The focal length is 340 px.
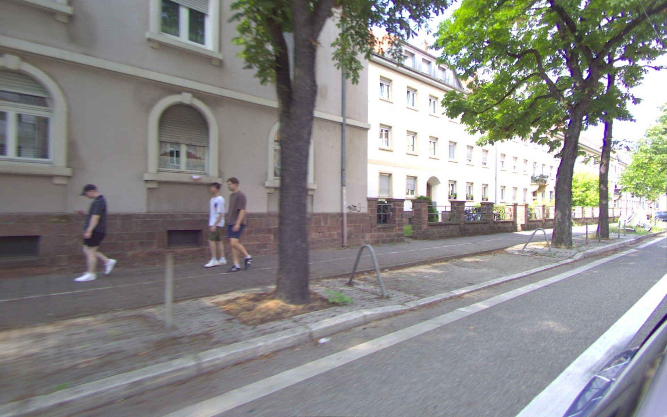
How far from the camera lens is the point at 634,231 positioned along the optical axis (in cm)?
1984

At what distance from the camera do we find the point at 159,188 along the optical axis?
7762 millimetres

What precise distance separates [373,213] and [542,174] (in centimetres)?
3250

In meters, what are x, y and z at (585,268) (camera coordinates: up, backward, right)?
(-1.60, -8.90, 6.62)

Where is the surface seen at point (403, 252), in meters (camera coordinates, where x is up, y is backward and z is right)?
(-1.39, -10.36, 2.22)

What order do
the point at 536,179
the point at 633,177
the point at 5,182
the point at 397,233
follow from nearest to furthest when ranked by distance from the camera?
the point at 5,182 → the point at 397,233 → the point at 633,177 → the point at 536,179

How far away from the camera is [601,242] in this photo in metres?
14.3

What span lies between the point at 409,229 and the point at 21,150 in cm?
1436

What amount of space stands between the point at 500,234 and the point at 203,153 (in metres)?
14.8

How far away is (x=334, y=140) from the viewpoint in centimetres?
1109

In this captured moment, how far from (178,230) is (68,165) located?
2.44 m

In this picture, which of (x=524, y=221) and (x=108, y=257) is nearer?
(x=108, y=257)

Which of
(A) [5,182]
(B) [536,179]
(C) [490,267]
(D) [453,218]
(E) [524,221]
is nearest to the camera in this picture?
(A) [5,182]

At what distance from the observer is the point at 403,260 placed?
8962mm

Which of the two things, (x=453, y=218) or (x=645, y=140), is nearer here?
(x=453, y=218)

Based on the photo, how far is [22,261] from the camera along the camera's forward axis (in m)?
6.18

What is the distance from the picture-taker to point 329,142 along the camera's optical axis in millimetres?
10940

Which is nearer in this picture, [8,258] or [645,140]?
[8,258]

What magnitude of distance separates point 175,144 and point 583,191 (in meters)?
44.6

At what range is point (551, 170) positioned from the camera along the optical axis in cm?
4077

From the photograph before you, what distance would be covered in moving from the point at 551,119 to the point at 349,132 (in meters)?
9.69

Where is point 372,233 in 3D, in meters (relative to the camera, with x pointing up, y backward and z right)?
(-0.99, -12.18, 1.55)

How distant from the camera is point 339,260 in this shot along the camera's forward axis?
883 centimetres
